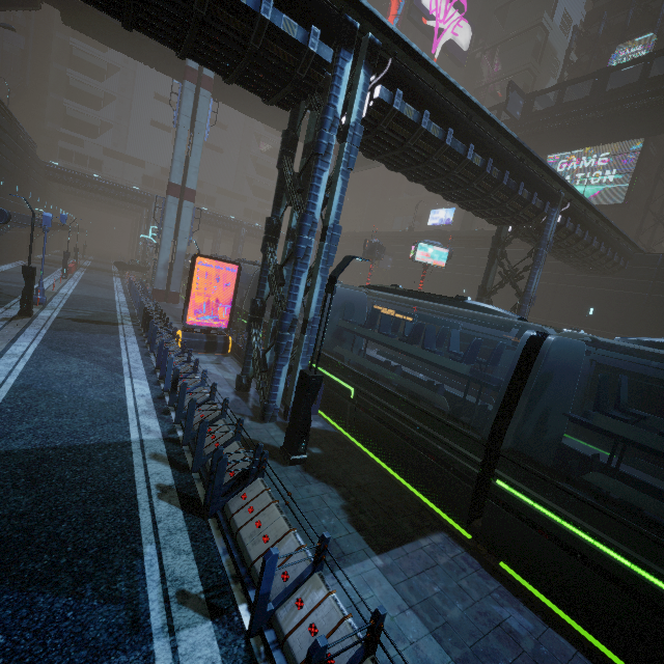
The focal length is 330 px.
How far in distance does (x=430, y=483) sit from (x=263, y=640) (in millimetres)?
5391

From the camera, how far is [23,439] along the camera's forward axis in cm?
741

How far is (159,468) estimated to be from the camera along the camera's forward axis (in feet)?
24.5

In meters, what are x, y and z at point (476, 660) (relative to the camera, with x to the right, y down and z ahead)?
(2.10, 4.77, 4.82)

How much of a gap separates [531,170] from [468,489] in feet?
48.0

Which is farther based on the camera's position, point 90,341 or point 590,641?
point 90,341

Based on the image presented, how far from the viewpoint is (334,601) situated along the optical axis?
4.44 m

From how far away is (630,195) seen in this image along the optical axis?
33.7 meters

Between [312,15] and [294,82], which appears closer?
[312,15]

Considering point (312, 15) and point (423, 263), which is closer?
point (312, 15)

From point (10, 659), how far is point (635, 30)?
197 feet

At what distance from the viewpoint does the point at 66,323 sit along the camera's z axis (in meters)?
17.0

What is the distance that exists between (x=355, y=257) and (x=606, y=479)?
6645mm

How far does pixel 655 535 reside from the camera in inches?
198

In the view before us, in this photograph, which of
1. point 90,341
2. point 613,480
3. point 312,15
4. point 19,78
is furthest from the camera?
point 19,78

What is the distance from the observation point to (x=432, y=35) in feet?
172

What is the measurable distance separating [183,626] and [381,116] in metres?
13.1

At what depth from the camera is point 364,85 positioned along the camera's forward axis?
32.3 feet

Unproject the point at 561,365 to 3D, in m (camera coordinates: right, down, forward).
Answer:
(5.12, 0.75, 7.40)

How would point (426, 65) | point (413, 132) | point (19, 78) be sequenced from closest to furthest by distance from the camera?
point (426, 65)
point (413, 132)
point (19, 78)

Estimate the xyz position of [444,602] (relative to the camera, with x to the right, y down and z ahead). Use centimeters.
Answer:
(192, 461, 567)

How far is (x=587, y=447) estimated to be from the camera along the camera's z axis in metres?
11.3

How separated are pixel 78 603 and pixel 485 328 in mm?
34699
